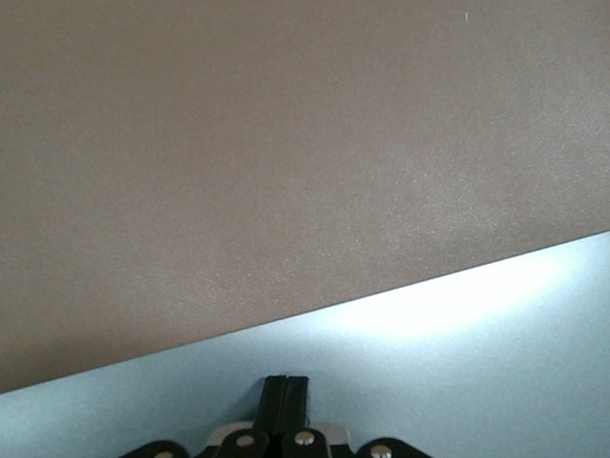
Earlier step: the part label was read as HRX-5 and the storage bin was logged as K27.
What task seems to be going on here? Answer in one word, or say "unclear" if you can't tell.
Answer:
Unclear
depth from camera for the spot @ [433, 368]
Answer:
approximately 171 mm
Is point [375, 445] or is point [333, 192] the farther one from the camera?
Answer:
point [333, 192]
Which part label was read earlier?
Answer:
HRX-5
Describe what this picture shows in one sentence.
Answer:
A black gripper with its fingers together is in front of a shiny, pale blue-grey surface, with a plain brown surface filling the area above it.
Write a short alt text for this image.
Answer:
Closed black gripper by a shiny silvery surface with a brown surface beyond.
